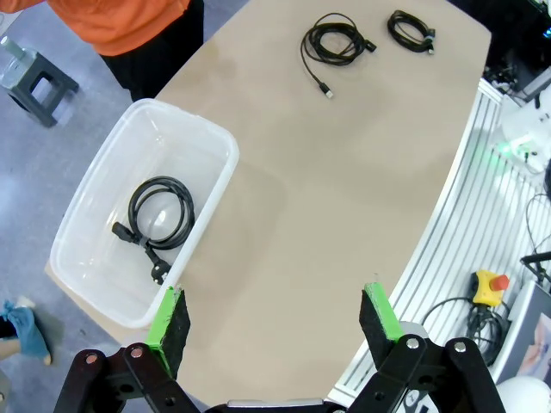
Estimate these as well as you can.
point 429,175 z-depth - 57.3cm
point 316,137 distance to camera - 58.3cm
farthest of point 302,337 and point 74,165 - Point 74,165
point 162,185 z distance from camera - 52.7cm
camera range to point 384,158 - 57.7cm
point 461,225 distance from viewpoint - 70.6cm
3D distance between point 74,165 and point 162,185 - 136.1cm
